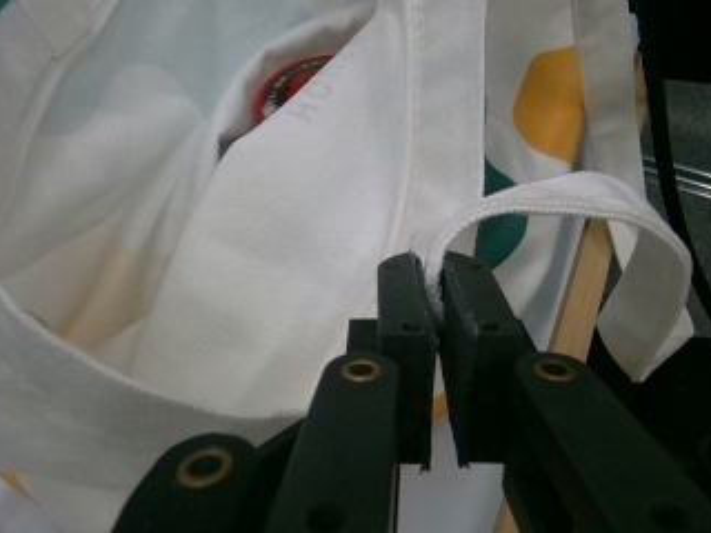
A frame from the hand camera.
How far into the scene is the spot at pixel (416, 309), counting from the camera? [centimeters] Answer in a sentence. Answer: From the viewpoint of this photo, the spot at pixel (416, 309) is 8.9 centimetres away.
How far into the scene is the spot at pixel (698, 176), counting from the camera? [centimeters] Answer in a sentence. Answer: From the viewpoint of this photo, the spot at pixel (698, 176) is 107.8 centimetres away.
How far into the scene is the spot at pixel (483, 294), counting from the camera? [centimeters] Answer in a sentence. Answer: From the viewpoint of this photo, the spot at pixel (483, 294) is 9.1 centimetres away.
